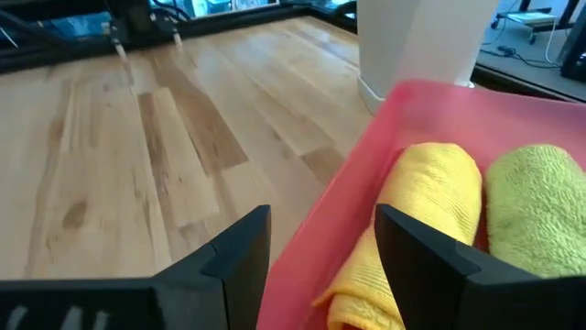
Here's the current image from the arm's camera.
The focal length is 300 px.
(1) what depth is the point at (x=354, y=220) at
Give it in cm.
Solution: 22.1 centimetres
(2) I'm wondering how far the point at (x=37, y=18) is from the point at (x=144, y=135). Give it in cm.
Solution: 70.0 centimetres
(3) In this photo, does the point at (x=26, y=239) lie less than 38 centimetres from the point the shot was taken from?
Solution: yes
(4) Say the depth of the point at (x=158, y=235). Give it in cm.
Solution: 23.0 centimetres
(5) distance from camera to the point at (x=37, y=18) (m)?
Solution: 0.741 metres
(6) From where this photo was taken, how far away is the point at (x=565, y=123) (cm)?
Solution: 21.3 centimetres
